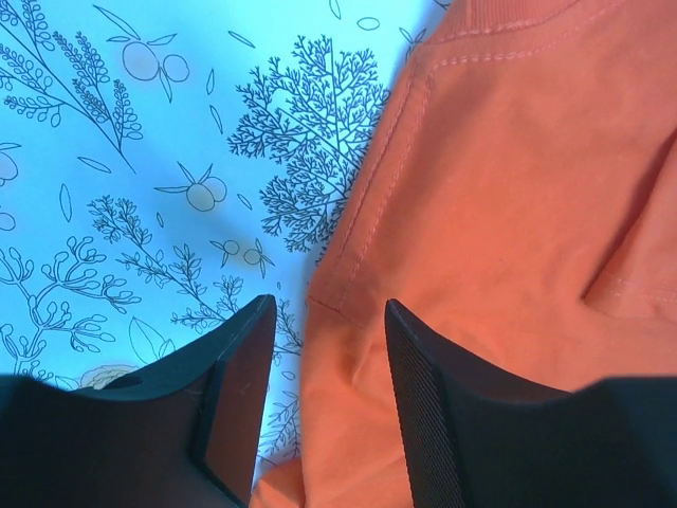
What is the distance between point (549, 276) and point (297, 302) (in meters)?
0.12

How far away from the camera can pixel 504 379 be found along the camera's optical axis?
3.03 inches

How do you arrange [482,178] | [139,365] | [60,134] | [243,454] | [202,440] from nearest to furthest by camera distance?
[202,440] → [243,454] → [60,134] → [482,178] → [139,365]

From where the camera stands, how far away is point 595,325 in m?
0.20

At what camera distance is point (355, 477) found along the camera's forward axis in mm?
193

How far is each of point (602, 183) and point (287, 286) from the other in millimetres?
138

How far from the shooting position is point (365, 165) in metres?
0.15

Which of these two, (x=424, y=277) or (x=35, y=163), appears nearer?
(x=35, y=163)

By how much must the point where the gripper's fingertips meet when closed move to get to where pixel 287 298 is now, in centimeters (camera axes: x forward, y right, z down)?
(2.7, -1.7, -0.1)

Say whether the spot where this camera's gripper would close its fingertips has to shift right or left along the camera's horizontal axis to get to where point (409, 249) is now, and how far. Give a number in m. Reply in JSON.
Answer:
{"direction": "right", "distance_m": 0.033}

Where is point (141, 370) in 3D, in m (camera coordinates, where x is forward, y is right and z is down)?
(0.083, -0.038, 0.023)

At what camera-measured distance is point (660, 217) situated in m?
0.18

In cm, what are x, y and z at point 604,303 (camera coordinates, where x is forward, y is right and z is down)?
(19.4, 13.0, 2.1)

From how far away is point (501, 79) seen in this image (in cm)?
14.5

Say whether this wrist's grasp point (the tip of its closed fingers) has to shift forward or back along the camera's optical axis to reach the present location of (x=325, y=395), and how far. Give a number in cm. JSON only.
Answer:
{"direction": "forward", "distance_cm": 3.4}

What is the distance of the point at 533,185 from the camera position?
16.7 centimetres

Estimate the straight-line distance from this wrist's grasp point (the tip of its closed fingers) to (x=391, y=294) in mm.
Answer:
34

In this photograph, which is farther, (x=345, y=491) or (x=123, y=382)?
(x=345, y=491)

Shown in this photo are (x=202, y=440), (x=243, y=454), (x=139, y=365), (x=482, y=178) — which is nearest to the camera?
(x=202, y=440)

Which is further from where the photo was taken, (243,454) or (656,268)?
(656,268)

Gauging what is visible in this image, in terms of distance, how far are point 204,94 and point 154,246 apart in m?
0.06

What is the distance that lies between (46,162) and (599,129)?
0.20m

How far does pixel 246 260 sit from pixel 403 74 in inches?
3.56

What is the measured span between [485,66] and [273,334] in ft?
0.40

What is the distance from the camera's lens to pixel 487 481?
5.9cm

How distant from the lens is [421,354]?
0.09 m

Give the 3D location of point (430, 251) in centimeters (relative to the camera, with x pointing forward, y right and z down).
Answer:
(16.8, 4.0, -0.3)
